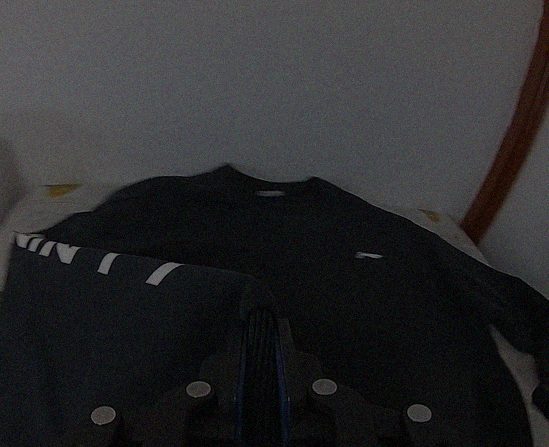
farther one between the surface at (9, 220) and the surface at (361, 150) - the surface at (361, 150)
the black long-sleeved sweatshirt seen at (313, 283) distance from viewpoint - 36.9 centimeters
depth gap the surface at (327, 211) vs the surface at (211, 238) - 13.1 centimeters
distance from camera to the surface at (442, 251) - 47.4 centimeters
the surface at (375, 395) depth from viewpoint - 25.5 centimeters
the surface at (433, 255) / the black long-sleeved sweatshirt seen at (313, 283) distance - 24.2 centimeters
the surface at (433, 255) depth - 47.0 centimeters
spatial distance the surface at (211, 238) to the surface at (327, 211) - 21.6 centimeters
